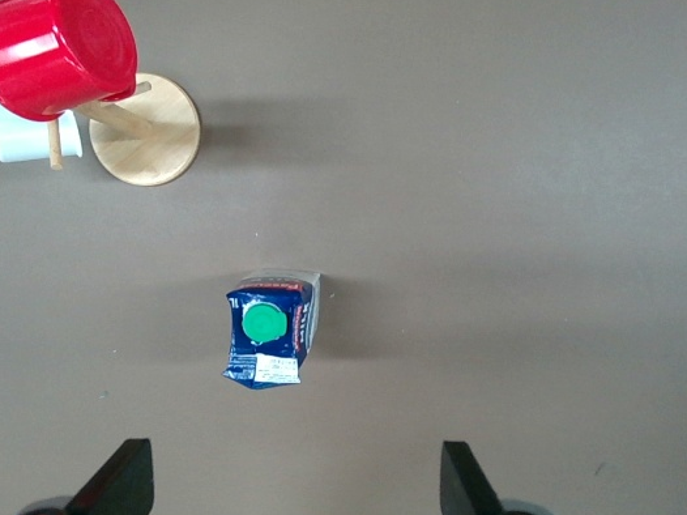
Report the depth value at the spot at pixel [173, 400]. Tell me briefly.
Roughly 613 mm.
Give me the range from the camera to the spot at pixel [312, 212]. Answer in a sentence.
That's 595 mm.
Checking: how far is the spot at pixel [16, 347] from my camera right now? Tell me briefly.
Close to 603 mm.
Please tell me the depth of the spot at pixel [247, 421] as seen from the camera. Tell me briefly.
Roughly 616 mm.
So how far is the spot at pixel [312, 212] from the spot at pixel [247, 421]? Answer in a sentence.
They're about 270 mm apart.
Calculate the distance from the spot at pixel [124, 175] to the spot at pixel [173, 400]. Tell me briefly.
roughly 276 mm
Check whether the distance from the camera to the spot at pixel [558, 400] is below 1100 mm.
yes
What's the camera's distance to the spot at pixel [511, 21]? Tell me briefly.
Around 580 mm.
